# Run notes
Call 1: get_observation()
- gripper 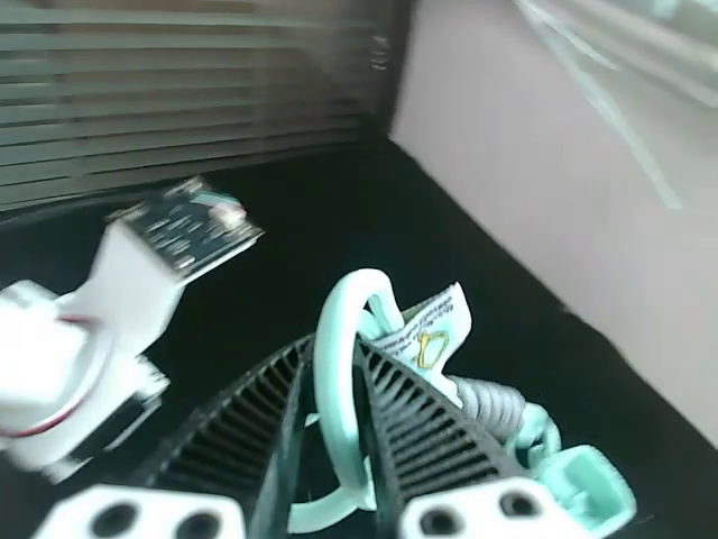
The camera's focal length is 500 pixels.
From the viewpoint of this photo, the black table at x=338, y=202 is 606 millimeters away.
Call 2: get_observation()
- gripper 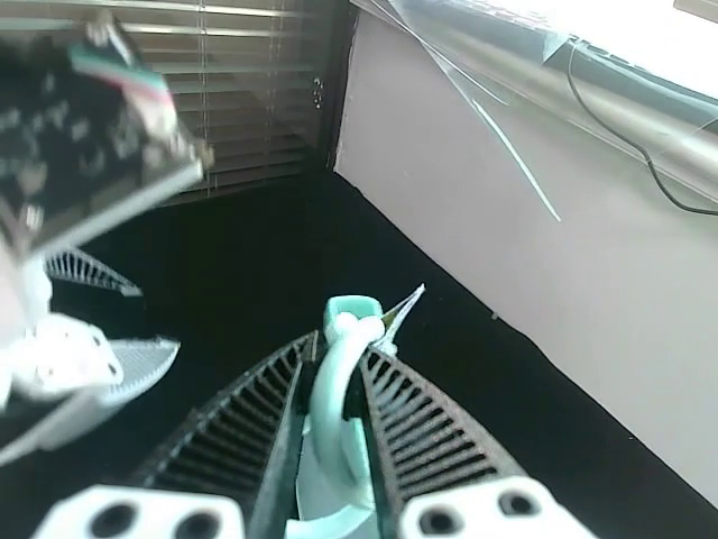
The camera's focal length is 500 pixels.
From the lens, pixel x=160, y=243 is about 594 millimeters away.
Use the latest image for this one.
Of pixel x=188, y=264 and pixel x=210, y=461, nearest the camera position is pixel x=210, y=461.
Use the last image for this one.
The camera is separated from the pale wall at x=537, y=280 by 523 millimeters.
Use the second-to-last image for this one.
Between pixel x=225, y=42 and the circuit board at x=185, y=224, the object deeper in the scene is pixel x=225, y=42.
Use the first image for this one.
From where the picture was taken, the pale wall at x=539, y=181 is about 516 millimeters away.
